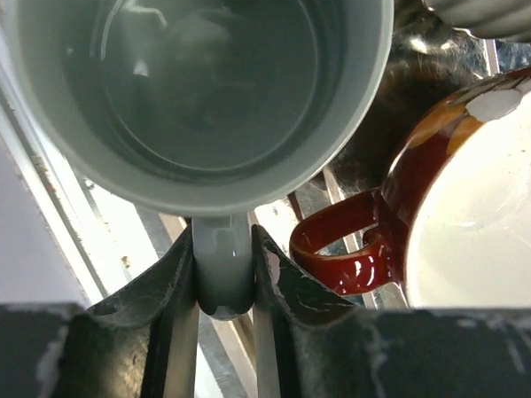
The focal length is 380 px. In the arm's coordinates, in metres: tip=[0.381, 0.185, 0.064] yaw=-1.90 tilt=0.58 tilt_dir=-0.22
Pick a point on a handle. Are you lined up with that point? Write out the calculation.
Handle: at (226, 287)
Going straight down, the gripper lands at: (226, 234)
Gap right in the image ≈ 0.003 m
Gap up in the image ≈ 0.000 m
Image right, in the arm's axes = (cos(yaw), sin(yaw)) = (cos(-1.90), sin(-1.90)) = (-0.323, -0.946)
Image up, in the arm's axes = (-sin(yaw), cos(yaw)) = (0.946, -0.323)
Move = gap right * image right + gap up * image up = 0.003 * (-0.323, -0.946) + 0.000 * (0.946, -0.323) = (-0.001, -0.003) m
Target = tip + move = (0.381, 0.185) + (-0.001, -0.003) = (0.380, 0.182) m
Length of the move = sqrt((-0.001)^2 + (-0.003)^2) = 0.003 m
Lined up (within 0.02 m)? 0.003 < 0.02, so yes
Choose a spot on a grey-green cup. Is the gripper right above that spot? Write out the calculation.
Grey-green cup: at (200, 74)
Going straight down, the gripper lands at: (226, 234)
Gap right in the image ≈ -0.009 m
Gap up in the image ≈ 0.059 m
Image right, in the arm's axes = (cos(yaw), sin(yaw)) = (cos(-1.90), sin(-1.90)) = (-0.323, -0.946)
Image up, in the arm's axes = (-sin(yaw), cos(yaw)) = (0.946, -0.323)
Move = gap right * image right + gap up * image up = -0.009 * (-0.323, -0.946) + 0.059 * (0.946, -0.323) = (0.059, -0.011) m
Target = tip + move = (0.381, 0.185) + (0.059, -0.011) = (0.440, 0.174) m
Length of the move = sqrt(0.059^2 + (-0.011)^2) = 0.060 m
Lined up (within 0.02 m)? 0.060 >= 0.02, so no
